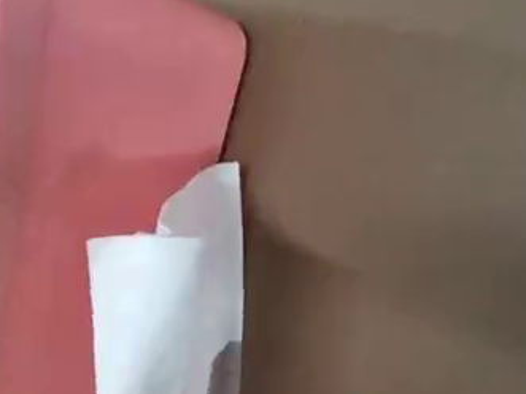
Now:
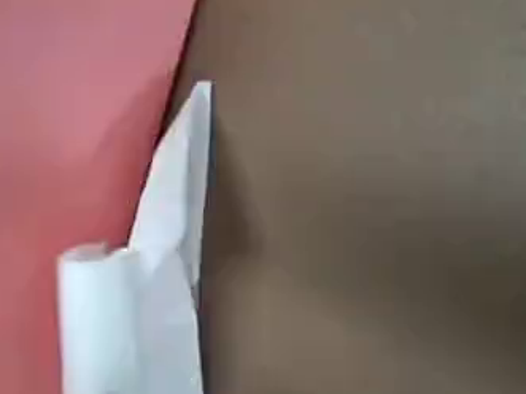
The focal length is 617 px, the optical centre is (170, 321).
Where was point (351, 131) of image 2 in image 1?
[347, 202]
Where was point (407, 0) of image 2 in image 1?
[380, 112]
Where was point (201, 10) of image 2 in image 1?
[237, 116]
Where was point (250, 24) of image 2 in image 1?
[273, 126]
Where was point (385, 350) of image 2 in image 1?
[378, 360]
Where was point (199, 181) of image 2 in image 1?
[239, 240]
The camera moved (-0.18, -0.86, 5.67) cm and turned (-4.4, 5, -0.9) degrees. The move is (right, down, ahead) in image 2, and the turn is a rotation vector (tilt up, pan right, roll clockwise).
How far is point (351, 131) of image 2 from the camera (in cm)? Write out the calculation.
Match in image 1: (347, 202)
Lens distortion: small
With the camera's turn undone = (347, 202) rotated by (4.4, -5, 0.9) degrees = (295, 157)
Disparity in x = 295 - 351 = -56 px
Pixels from centre = 295 - 170 = 125 px
Depth = (focal length * move right - pixels from centre * move ahead) / disparity = (617 * (-0.18) - 125 * 5.67) / (-56) = (-111.06 - 708.75) / (-56) = -819.81 / (-56) = 14.6 cm
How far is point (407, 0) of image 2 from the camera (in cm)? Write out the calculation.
Match in image 1: (380, 112)
Lens distortion: small
With the camera's turn undone = (380, 112) rotated by (4.4, -5, 0.9) degrees = (330, 67)
Disparity in x = 330 - 407 = -77 px
Pixels from centre = 330 - 170 = 160 px
Depth = (focal length * move right - pixels from centre * move ahead) / disparity = (617 * (-0.18) - 160 * 5.67) / (-77) = (-111.06 - 907.2) / (-77) = -1018.26 / (-77) = 13.2 cm
